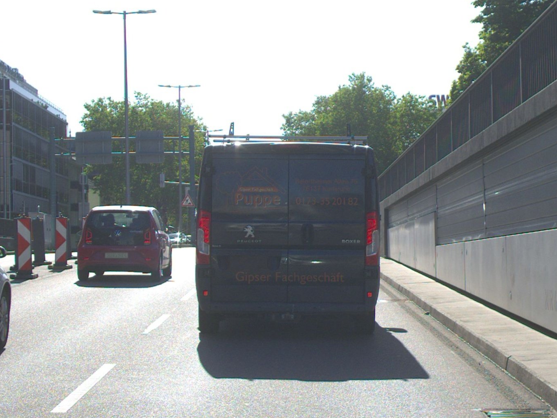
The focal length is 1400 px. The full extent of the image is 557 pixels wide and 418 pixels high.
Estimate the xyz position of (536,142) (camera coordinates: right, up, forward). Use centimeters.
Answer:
(281, 71, 1524)

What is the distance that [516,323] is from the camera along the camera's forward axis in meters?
15.8

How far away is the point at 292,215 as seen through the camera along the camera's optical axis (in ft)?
48.6

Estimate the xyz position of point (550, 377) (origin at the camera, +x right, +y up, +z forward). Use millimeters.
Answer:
(2150, -1322, 11029)

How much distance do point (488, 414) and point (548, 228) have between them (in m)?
4.92

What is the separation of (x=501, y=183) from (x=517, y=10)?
29695 millimetres

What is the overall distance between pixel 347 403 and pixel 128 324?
712cm

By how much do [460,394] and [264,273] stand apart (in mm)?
4248

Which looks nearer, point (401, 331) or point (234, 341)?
point (234, 341)

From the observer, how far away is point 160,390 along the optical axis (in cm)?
1123

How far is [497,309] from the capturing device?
58.9ft

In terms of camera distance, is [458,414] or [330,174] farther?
[330,174]

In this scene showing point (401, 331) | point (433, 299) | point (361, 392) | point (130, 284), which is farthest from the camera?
point (130, 284)

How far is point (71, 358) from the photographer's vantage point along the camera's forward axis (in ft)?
43.9

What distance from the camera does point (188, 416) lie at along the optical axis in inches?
394

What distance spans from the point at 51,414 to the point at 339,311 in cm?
534

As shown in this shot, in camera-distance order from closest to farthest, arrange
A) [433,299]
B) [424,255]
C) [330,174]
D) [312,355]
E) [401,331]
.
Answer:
[312,355]
[330,174]
[401,331]
[433,299]
[424,255]

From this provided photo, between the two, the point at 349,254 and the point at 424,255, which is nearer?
the point at 349,254

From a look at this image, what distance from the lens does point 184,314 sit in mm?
18863

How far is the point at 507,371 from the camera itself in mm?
12644

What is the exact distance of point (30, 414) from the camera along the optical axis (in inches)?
392

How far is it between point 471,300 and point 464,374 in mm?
7476

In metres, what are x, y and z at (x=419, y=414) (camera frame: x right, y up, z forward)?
(1.01, -1.46, 9.99)
